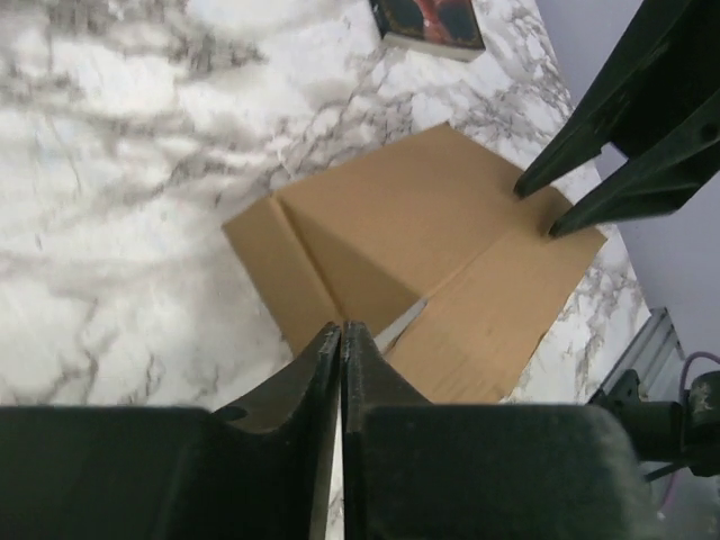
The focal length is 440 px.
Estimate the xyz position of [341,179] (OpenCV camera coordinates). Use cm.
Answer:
(-1.2, -5.0, 23.0)

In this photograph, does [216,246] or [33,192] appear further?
[216,246]

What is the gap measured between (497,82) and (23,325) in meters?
0.514

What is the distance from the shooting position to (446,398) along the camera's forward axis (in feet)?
0.547

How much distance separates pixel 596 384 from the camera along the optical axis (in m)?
0.503

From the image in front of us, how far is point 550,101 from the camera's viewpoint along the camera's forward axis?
61.1 cm

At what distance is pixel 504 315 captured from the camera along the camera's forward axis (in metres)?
0.197

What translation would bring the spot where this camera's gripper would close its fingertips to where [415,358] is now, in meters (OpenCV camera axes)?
(0.027, 0.013, 0.021)

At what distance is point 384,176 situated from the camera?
243mm

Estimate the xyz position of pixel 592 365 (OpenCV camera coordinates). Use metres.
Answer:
(0.263, 0.103, 0.505)

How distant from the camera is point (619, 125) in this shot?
25.9 cm

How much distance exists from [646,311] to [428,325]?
2.102 ft

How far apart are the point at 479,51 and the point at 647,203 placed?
0.959 feet

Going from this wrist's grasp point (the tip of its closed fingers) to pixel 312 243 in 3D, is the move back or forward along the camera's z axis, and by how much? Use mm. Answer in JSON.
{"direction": "forward", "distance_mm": 57}

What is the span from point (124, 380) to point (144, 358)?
0.042ft

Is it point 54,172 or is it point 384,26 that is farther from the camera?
point 384,26

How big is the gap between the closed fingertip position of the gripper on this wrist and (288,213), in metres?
0.081

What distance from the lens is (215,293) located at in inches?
9.21

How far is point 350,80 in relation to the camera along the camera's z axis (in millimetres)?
345

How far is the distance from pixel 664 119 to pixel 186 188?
0.866 ft

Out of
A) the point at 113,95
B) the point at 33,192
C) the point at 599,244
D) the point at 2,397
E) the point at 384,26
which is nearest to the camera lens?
the point at 2,397

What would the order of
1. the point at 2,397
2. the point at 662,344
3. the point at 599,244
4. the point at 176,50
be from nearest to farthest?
the point at 2,397 → the point at 176,50 → the point at 599,244 → the point at 662,344

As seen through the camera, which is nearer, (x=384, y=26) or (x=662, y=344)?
(x=384, y=26)

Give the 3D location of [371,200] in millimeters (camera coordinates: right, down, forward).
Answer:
(4, -38, 223)

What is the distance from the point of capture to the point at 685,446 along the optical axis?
0.424m

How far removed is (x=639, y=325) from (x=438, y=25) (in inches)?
19.76

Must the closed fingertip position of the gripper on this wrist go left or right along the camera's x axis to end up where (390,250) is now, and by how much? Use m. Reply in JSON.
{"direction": "right", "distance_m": 0.019}
